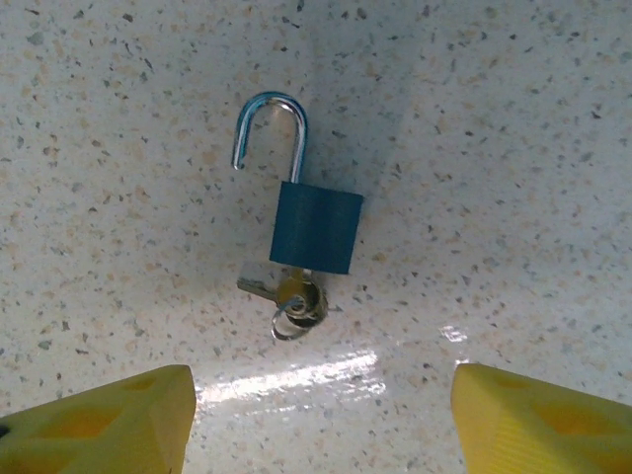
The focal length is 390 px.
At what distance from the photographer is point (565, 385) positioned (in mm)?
136

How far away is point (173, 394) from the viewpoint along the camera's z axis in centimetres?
8.2

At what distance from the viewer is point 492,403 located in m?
0.074

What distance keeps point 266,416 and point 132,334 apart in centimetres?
5.3

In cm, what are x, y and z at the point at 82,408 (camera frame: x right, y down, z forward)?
(-4.4, 3.1, 7.2)

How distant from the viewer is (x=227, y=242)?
0.123 meters

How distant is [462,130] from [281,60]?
5.9cm

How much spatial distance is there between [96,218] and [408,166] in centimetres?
9.9

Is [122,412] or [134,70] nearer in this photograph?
[122,412]

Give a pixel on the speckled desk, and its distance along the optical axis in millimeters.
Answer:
(513,148), 121 millimeters

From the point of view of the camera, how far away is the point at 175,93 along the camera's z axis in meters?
0.115

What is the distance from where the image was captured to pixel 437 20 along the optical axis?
0.114 m

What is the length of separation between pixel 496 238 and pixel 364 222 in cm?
4.4

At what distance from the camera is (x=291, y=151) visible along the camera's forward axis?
11.9 centimetres

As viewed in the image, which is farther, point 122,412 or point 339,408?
point 339,408

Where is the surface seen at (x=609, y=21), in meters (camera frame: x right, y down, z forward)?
(0.088, -0.066, 0.115)

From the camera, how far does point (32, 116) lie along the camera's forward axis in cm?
11.5
